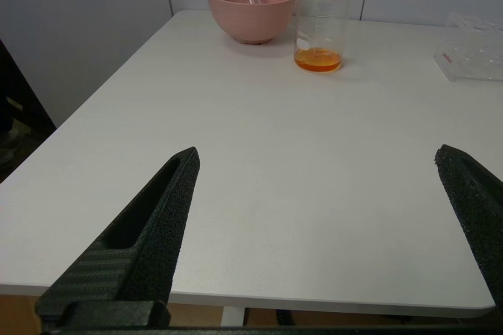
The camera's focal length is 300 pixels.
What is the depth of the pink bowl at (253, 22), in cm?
48.5
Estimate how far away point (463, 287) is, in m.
0.220
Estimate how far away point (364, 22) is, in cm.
62.3
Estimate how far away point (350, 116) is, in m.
0.371
